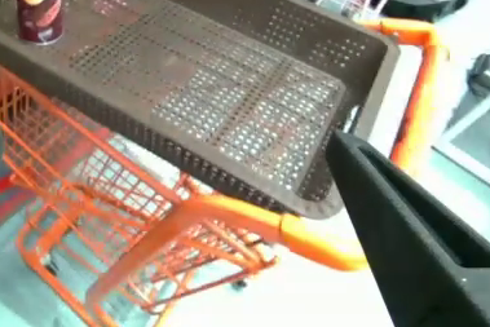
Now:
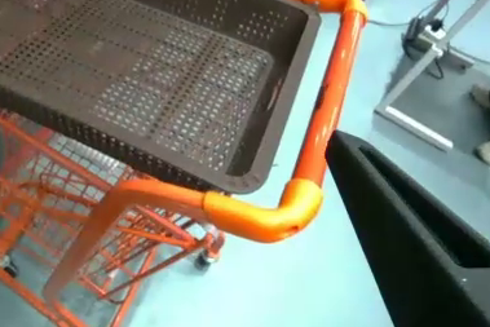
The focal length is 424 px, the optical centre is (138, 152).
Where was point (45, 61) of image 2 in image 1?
[120, 71]
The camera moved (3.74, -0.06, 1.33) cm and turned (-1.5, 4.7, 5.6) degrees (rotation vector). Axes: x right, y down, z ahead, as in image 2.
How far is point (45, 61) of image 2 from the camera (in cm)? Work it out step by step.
In image 1: (120, 71)
Lens distortion: small
With the camera's turn undone = (120, 71) rotated by (1.5, -4.7, -5.6) degrees = (76, 63)
Shift in x = 76 - 45 = 31 px
Pixels from centre = 76 - 138 = -62 px
Depth = (focal length * move right - pixels from centre * move ahead) / shift = (424 * 3.74 - (-62) * 1.33) / 31 = (1585.76 - (-82.46)) / 31 = 1668.22 / 31 = 53.8 cm
